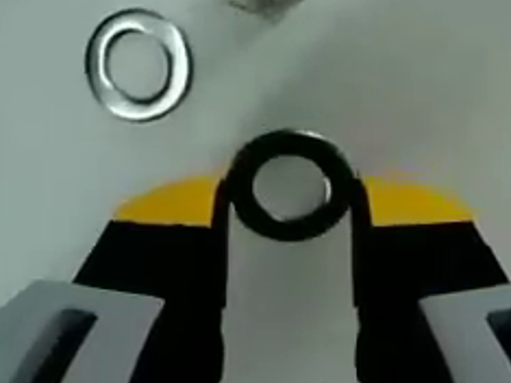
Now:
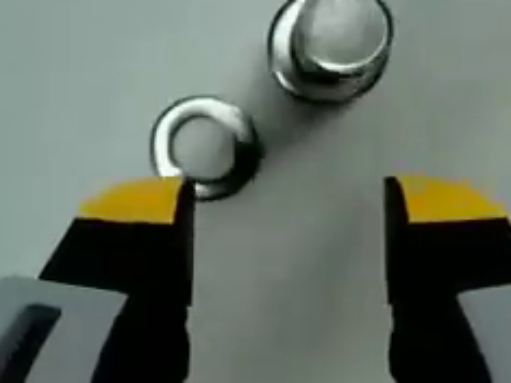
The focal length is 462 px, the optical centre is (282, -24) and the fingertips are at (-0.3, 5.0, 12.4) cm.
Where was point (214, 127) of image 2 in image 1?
[148, 42]
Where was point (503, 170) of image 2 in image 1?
[456, 103]
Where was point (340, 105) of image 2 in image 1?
[274, 15]
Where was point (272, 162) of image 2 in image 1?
[206, 77]
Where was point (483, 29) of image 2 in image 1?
out of view
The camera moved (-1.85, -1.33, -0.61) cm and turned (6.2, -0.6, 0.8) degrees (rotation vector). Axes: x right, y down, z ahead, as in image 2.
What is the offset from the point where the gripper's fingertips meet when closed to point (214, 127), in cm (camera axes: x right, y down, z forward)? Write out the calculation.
Match in image 1: (148, 42)
Lens distortion: small
With the camera's turn undone = (148, 42) rotated by (-6.2, 0.6, -0.8) degrees = (152, 96)
Parallax in x = 152 − 214 = -62 px
Pixels from centre = 152 − 282 = -130 px
Depth = (focal length × move right − pixels from centre × move ahead) ÷ parallax = (462 × (-1.85) − (-130) × (-0.61)) ÷ (-62) = (-854.7 − 79.3) ÷ (-62) = -934 ÷ (-62) = 15.1 cm
Right of the camera ≈ -2.3 cm
Down from the camera ≈ 5.2 cm
From the fingertips = (right, down, depth) − fingertips = (-2.3, 5.2, 15.1) − (-0.3, 5.0, 12.4) = (-2.0, 0.2, 2.7) cm
Between the fingers? no
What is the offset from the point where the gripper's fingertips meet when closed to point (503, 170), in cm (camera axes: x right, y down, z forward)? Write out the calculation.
Match in image 1: (456, 103)
Lens distortion: too large to triangulate
Depth ≈ 14.0 cm
Right of the camera ≈ 7.8 cm
Down from the camera ≈ 6.9 cm
From the fingertips = (right, down, depth) − fingertips = (7.8, 6.9, 14.0) − (-0.3, 5.0, 12.4) = (8.1, 1.9, 1.6) cm
Between the fingers? no
